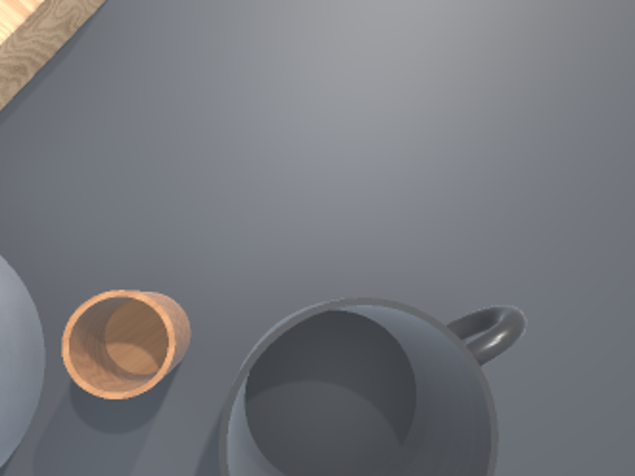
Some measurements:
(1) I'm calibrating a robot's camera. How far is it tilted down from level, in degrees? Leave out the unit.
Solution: 82
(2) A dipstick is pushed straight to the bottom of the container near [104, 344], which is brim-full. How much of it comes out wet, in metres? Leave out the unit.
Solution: 0.05
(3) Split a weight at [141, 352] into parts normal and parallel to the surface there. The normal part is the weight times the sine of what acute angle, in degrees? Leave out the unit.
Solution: 90
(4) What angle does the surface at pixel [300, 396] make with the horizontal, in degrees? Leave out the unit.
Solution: 0
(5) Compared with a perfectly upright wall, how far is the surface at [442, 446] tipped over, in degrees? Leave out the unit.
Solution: 3
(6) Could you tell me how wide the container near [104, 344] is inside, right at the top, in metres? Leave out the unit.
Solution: 0.03
